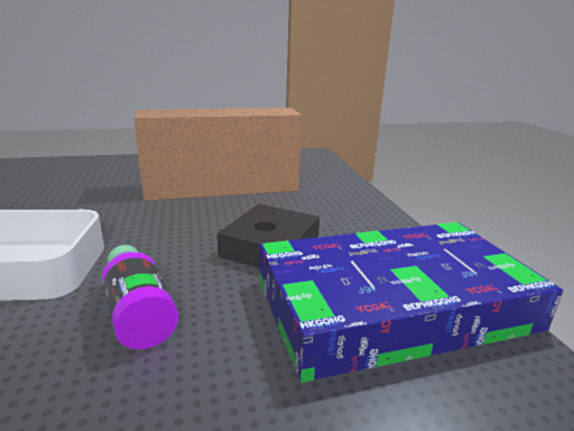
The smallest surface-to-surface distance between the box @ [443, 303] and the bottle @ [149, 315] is 3.3 inches.
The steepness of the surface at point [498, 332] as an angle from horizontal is 90°.
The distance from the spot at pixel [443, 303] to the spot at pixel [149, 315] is 9.1 inches.
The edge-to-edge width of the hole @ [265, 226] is 1.0 inches.
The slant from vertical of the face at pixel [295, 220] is 90°.
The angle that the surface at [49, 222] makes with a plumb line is 0°.
